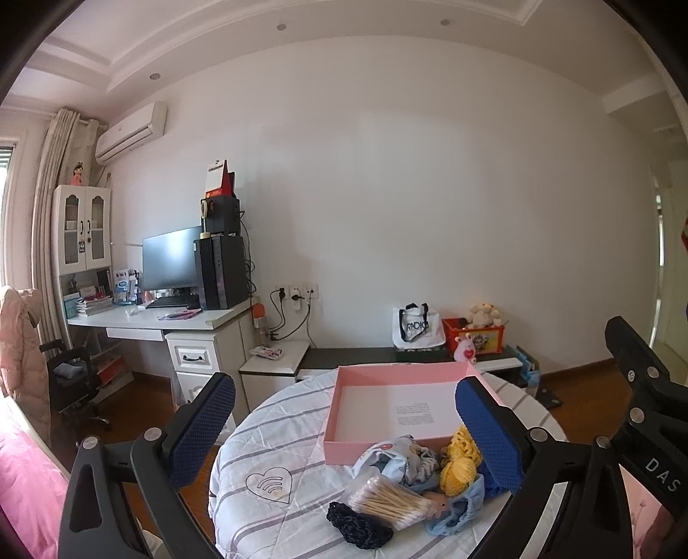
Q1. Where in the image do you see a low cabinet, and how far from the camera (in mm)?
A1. [366, 357], 1427 mm

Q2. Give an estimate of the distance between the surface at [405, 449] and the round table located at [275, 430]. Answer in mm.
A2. The distance is about 210 mm.

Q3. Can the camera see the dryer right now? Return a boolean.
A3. False

